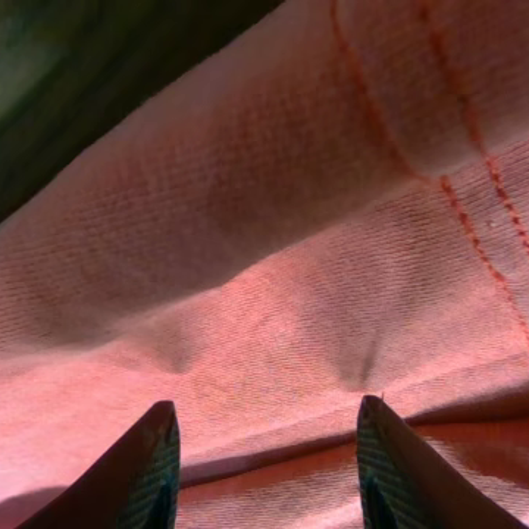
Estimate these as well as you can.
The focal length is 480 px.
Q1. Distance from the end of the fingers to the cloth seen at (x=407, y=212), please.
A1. Approx. 5.2 cm.

